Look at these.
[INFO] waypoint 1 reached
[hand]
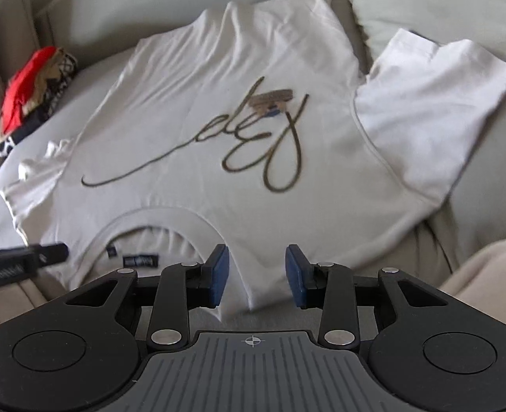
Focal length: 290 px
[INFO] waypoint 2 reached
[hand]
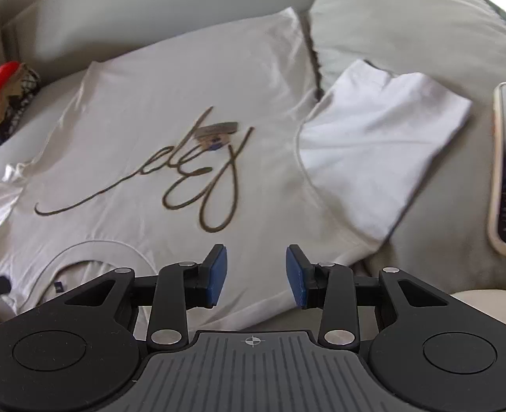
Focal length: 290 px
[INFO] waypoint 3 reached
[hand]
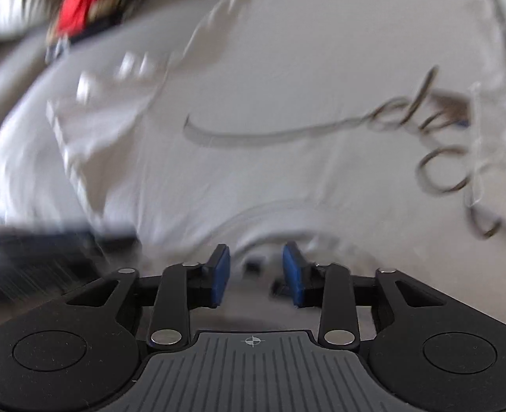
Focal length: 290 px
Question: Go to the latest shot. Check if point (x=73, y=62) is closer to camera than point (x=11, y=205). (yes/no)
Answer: No.

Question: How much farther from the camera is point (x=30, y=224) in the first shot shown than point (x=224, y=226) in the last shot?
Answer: 99 millimetres.

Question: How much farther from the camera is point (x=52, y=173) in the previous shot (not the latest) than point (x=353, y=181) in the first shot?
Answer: 118 millimetres.

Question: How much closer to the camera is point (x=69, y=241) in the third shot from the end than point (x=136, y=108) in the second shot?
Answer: 122 millimetres.

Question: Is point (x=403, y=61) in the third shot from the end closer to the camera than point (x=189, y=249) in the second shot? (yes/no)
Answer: No.

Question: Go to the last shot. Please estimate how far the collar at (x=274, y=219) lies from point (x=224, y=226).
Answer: 31 millimetres.

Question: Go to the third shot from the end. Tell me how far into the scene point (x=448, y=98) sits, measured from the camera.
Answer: 187 millimetres.

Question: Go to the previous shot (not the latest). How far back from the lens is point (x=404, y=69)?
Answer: 245 millimetres.

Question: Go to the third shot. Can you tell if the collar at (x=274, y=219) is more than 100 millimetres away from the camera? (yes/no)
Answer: Yes.

